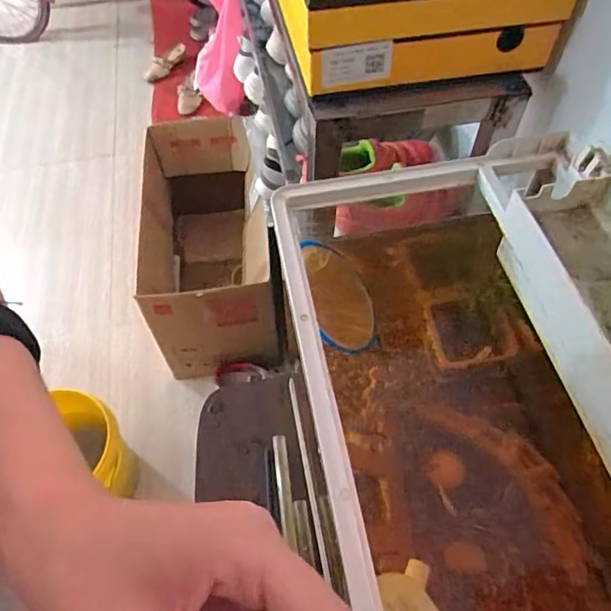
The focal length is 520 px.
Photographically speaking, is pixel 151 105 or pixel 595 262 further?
pixel 151 105

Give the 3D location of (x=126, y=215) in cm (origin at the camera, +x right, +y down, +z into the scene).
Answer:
(-68.9, -34.6, 198.8)

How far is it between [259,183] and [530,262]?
80.6cm

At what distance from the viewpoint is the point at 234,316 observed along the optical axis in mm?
1185

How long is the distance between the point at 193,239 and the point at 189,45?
117.9 cm

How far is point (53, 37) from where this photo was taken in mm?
2307

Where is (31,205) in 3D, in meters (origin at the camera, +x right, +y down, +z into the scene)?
(-1.078, -0.395, 2.030)

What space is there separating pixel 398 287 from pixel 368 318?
0.434ft

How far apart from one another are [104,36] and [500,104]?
87.88 inches

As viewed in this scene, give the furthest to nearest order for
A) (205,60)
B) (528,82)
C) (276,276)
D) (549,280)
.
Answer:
(205,60) > (276,276) > (528,82) > (549,280)

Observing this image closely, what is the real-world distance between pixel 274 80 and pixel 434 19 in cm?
57.1

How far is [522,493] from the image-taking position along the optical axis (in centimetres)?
49.4

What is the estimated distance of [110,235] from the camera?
6.514ft

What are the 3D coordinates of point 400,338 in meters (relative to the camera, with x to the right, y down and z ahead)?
(0.107, 0.037, 0.582)

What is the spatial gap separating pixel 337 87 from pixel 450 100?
117mm

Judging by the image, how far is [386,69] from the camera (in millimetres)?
506

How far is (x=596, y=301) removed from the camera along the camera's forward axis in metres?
0.351

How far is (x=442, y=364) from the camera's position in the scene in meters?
0.557

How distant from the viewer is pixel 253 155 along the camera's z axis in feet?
3.987

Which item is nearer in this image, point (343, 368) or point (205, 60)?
point (343, 368)

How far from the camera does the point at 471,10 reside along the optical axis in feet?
1.526

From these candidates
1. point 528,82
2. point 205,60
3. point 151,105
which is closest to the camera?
point 528,82

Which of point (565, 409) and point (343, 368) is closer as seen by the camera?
point (565, 409)
